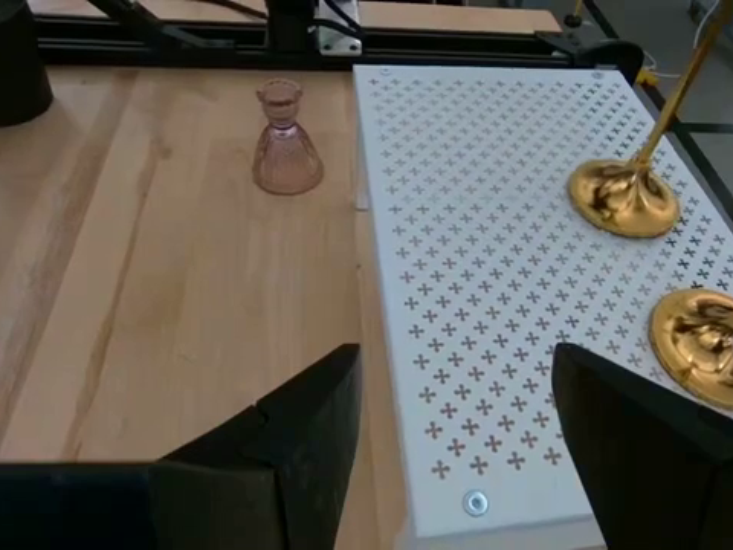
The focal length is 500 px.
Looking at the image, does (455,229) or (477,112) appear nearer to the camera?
(455,229)

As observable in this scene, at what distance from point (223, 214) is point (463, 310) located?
29.0 centimetres

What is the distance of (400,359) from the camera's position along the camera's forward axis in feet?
0.732

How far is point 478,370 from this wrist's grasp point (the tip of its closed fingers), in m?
0.120

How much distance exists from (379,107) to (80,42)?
0.442 metres

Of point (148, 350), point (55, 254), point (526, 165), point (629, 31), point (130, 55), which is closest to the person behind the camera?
point (526, 165)

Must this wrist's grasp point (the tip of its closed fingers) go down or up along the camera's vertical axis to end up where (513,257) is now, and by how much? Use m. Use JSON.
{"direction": "up", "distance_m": 0.029}

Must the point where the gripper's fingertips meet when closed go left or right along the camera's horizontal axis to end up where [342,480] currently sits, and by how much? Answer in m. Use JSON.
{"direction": "left", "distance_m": 0.024}

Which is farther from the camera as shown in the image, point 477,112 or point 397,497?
point 477,112

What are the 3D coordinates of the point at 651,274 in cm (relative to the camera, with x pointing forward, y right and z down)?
(25.8, 15.7, 0.0)

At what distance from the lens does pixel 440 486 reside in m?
0.190

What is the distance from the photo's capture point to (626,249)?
10.57 inches

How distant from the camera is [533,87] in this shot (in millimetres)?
361

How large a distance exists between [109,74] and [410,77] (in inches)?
15.81

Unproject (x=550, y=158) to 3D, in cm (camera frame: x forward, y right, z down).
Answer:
(31.4, 12.1, -7.6)

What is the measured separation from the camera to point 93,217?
451 mm

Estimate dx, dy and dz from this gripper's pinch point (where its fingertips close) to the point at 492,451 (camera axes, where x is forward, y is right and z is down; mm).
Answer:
(91, 32, 53)

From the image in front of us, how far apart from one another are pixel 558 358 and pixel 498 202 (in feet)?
0.656

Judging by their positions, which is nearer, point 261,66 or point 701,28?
point 261,66

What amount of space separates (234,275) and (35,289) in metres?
0.150

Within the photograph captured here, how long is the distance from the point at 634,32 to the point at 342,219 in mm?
2775

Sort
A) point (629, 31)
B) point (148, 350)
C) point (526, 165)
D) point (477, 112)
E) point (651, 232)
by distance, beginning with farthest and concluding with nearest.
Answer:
point (629, 31) → point (148, 350) → point (477, 112) → point (526, 165) → point (651, 232)

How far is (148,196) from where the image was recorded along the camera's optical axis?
1.539 feet

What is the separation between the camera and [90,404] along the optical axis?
349mm

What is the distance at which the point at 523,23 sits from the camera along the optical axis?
27.31 inches

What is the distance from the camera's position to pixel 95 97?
0.557m

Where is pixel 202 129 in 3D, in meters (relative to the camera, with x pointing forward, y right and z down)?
(0.532, -0.170, -0.153)
